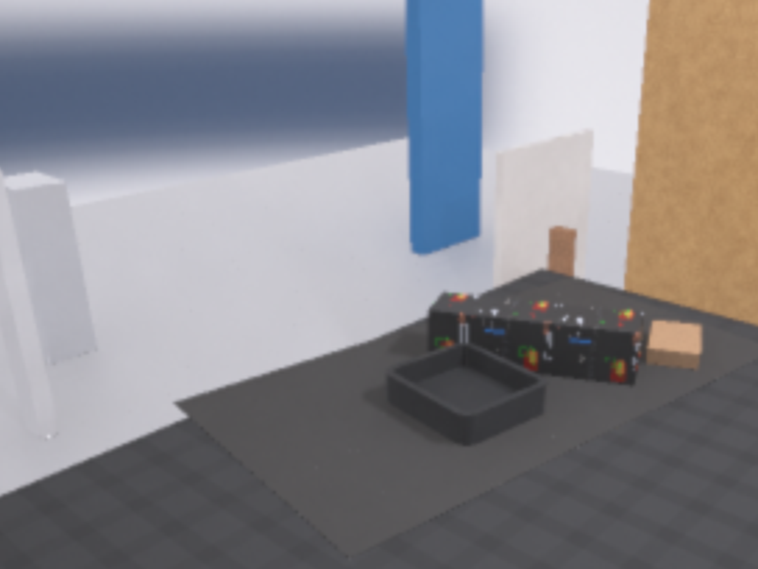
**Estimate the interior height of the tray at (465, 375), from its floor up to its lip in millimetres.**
24 mm

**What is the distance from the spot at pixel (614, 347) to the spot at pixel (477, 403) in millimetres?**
149 mm

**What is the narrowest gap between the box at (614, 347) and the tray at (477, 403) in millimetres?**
9 mm

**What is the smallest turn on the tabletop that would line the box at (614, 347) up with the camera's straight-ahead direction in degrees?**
68 deg

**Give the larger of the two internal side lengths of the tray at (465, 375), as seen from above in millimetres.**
111 mm

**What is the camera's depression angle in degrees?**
20 deg

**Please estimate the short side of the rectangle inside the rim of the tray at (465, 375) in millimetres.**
94 mm

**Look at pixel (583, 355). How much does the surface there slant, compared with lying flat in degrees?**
90 deg

